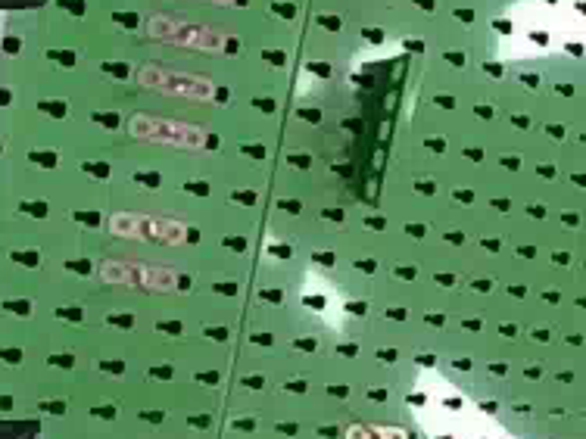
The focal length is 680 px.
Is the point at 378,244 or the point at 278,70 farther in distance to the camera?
the point at 378,244

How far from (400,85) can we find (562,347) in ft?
1.302

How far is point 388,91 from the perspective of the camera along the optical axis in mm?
681

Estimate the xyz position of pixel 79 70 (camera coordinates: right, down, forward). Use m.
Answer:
(-0.202, -0.143, 0.660)

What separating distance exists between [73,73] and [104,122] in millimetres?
55

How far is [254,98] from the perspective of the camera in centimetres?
69.7

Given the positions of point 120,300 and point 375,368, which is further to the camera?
point 375,368

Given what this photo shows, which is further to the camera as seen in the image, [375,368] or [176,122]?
[375,368]

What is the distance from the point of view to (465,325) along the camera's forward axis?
785mm

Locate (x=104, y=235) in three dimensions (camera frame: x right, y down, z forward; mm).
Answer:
(-185, 15, 685)

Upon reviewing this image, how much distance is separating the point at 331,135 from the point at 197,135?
5.49 inches

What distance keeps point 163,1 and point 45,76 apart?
0.133 metres

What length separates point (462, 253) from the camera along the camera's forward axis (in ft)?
2.499

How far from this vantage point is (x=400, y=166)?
664 millimetres

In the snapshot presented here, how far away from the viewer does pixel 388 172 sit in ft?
2.175

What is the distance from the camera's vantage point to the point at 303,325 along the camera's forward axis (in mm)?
738

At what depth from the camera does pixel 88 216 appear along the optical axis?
2.279ft

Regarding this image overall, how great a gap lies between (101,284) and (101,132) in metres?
0.152

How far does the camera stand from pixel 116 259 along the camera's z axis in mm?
691

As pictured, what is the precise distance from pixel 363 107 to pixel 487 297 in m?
0.268

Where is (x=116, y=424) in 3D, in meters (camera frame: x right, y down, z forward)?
(-0.180, 0.213, 0.714)
